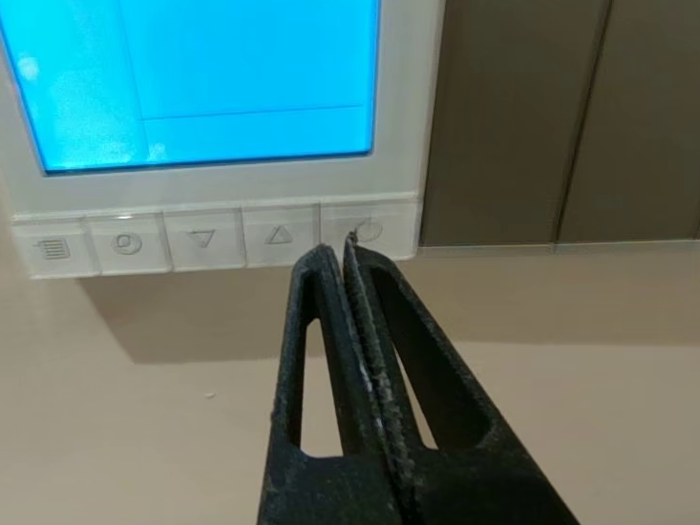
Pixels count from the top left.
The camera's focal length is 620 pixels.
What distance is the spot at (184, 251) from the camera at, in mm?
It's 126 millimeters away.
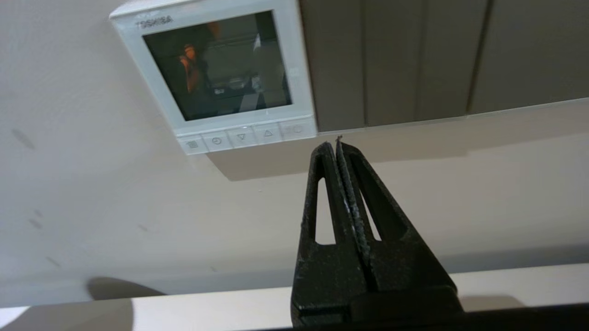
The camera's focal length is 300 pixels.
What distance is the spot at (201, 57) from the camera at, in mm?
It's 145 millimeters away.
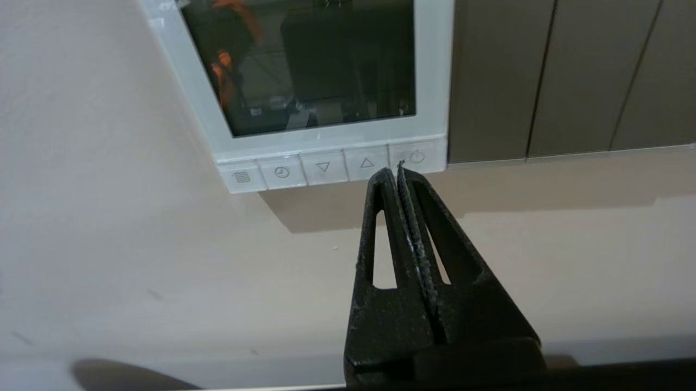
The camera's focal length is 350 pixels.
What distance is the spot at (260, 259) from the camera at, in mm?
It's 190 millimeters away.
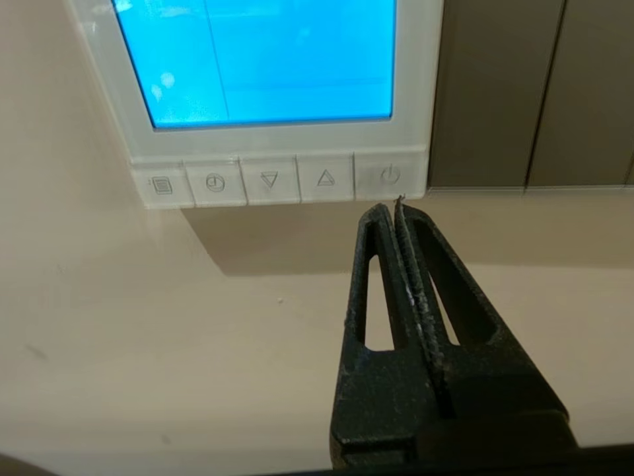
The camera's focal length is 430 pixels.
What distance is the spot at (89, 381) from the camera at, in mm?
It's 213 millimeters away.
